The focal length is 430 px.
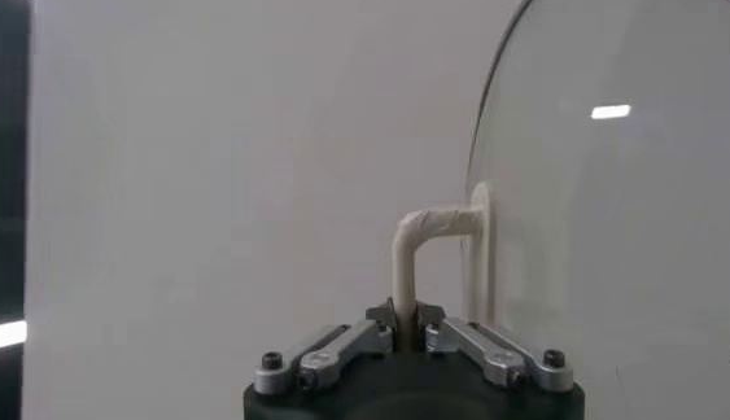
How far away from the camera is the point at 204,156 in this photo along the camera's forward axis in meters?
0.651

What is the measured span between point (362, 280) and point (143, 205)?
0.391 meters

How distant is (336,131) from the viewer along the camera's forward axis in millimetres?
578

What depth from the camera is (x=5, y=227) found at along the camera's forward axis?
113.5 cm

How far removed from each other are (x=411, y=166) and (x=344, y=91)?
0.144 metres

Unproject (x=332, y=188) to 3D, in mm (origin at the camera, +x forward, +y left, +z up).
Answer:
(572, 43, 28)

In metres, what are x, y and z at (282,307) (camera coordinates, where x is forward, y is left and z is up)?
(0.580, 0.112, -0.132)

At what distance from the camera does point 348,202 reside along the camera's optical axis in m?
0.562

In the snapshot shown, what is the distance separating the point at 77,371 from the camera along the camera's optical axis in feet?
2.338

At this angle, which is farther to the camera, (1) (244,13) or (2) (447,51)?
(1) (244,13)

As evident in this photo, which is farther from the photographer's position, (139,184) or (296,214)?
(139,184)

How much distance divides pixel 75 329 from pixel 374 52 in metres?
0.661

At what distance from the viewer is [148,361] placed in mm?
660

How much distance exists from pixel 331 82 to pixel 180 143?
0.263 meters

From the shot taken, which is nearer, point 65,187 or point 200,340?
point 200,340

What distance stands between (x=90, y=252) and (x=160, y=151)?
21.5 cm

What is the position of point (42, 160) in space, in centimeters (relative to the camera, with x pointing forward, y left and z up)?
(78.0, 58.2, 9.0)

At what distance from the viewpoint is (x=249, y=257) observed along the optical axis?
60.5 cm

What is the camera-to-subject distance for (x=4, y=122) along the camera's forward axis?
1104 millimetres

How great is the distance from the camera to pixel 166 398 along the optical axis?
2.099ft

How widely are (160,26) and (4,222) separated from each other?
2.668 ft
